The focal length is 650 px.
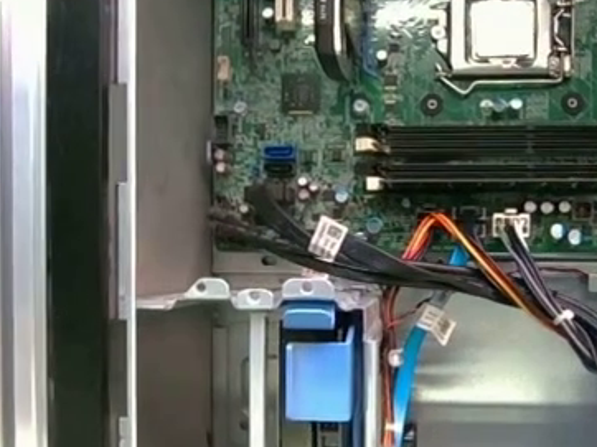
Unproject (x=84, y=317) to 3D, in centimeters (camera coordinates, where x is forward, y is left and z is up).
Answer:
(21.2, 6.7, -3.0)

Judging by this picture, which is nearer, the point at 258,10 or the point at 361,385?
the point at 361,385

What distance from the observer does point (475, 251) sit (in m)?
0.30

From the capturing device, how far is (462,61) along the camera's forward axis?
1.135 feet

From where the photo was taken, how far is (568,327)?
0.28 meters

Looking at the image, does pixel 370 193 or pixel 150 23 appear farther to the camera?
pixel 370 193

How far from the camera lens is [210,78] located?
0.37 metres

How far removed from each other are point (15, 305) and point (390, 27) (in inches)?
10.75

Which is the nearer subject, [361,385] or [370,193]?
[361,385]

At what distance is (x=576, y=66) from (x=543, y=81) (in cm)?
2.0

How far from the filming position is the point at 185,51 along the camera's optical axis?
337 millimetres

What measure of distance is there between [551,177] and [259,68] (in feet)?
0.55

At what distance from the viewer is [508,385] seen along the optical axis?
0.35 metres

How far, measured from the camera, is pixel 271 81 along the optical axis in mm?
369

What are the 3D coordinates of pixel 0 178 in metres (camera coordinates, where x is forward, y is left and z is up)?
(0.414, 0.176, 0.026)

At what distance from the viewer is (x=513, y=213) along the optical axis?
32.0 centimetres

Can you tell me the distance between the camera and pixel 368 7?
14.18 inches

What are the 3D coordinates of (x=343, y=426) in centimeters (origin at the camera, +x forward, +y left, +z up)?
(21.8, -1.5, -6.9)

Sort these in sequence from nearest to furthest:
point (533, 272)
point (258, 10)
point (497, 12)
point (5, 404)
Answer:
point (533, 272) < point (497, 12) < point (258, 10) < point (5, 404)

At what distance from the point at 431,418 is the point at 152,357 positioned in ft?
0.53

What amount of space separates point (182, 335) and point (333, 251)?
94mm

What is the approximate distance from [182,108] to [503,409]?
0.23m

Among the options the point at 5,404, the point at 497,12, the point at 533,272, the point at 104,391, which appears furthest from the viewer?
the point at 5,404
